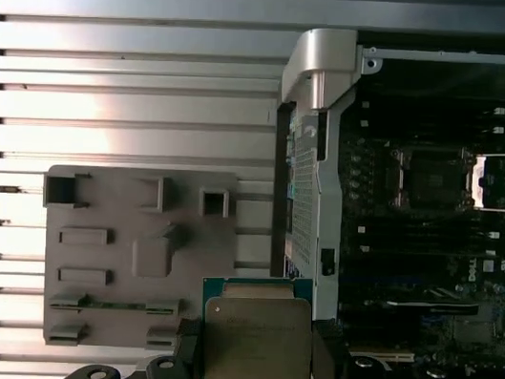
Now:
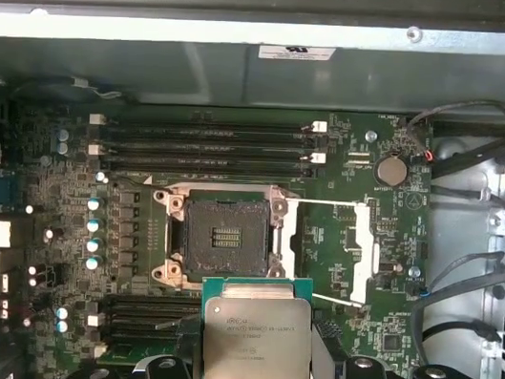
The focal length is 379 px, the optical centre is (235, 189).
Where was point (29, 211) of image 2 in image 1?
hidden
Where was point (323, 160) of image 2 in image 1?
[502, 131]
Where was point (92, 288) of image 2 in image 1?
[350, 212]
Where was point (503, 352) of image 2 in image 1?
out of view
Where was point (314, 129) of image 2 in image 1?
[496, 112]
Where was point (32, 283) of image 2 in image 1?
hidden
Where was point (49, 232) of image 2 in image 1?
hidden
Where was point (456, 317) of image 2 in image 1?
out of view
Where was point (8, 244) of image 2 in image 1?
hidden
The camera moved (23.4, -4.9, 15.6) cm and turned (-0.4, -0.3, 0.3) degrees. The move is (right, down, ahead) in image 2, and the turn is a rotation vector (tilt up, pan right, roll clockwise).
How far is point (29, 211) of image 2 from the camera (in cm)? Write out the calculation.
In image 1: hidden, so can't triangulate
Estimated depth ≈ 25.6 cm
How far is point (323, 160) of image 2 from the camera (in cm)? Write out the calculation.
In image 1: (502, 131)
Lens distortion: small
With the camera's turn undone = (502, 131) rotated by (0.4, 0.3, -0.3) degrees = (505, 127)
Parallax in x = 505 − 323 = 182 px
Pixels from centre = 505 − 235 = 270 px
Depth = (focal length × move right − pixels from centre × move ahead) / parallax = (379 × 23.4 − 270 × 15.6) / 182 = (8868.6 − 4212) / 182 = 4656.6 / 182 = 25.6 cm
